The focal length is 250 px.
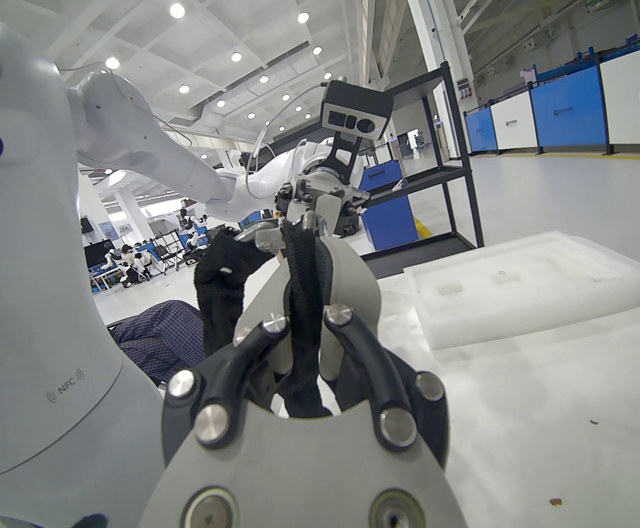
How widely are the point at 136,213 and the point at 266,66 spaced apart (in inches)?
181.95

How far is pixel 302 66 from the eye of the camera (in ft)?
19.361

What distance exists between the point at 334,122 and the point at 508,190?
134.39 inches

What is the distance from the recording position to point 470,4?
3.888 metres

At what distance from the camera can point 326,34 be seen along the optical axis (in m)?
5.090

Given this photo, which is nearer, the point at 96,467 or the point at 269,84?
the point at 96,467

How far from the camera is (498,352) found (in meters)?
0.328

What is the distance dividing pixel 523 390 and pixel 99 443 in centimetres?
46.5

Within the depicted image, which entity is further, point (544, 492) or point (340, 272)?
point (544, 492)

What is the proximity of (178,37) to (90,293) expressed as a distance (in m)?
5.810

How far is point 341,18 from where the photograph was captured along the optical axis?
474.1cm

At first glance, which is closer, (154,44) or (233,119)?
(154,44)

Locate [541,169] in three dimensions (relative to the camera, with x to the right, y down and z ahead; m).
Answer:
(2.833, -1.209, 2.997)

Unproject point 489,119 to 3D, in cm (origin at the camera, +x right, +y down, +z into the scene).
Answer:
(307.9, -262.4, 428.6)

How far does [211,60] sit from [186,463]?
660.2 centimetres

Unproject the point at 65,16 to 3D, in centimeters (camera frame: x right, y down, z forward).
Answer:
(-335.8, -328.1, 258.5)

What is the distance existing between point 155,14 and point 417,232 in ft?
16.598

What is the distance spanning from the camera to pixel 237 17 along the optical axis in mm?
3900

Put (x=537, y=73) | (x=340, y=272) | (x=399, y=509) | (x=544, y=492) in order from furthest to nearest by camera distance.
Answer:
(x=537, y=73) > (x=544, y=492) > (x=340, y=272) > (x=399, y=509)

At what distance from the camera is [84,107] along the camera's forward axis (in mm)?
287

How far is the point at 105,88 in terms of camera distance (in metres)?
0.297

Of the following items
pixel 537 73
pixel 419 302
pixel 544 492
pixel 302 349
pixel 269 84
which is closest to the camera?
pixel 302 349

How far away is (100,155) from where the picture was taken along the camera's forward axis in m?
0.333
